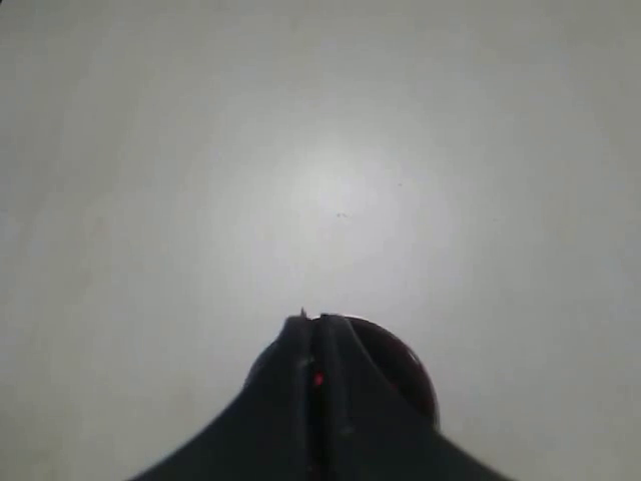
The point at [36, 144] appears at a camera distance of 36 cm.
The point at [371, 387] appears at a camera distance of 8 cm.
From the lens, the point at [142, 30] is about 42 cm away.
The point at [523, 75] lies at a distance from the point at [36, 144] of about 35 cm.
From the point at [69, 338] to the point at [371, 387] it is 24 cm.
Straight-line distance, the point at [72, 103] to the point at [142, 30]: 9 cm.
